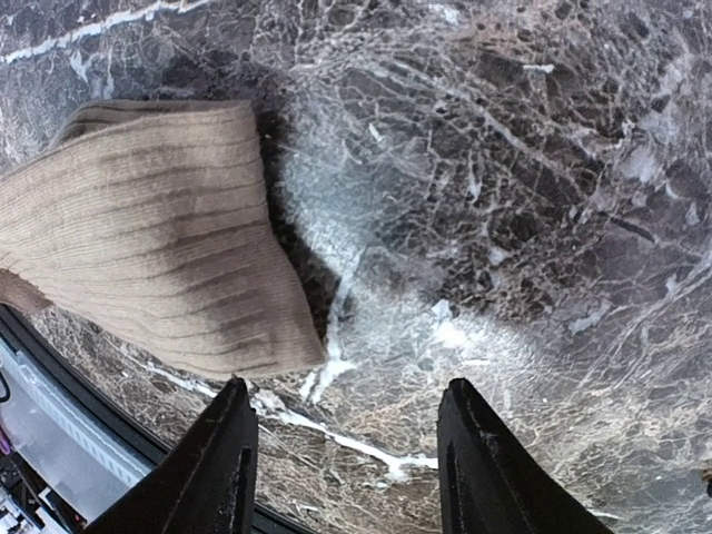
### As the image shows it, is the tan ribbed sock left or right of the bare marble?
Left.

### Would a 0.1 m advance along the gripper axis leave the fingertips short of the level of the bare marble? Write 1 for yes and 0 for no.
0

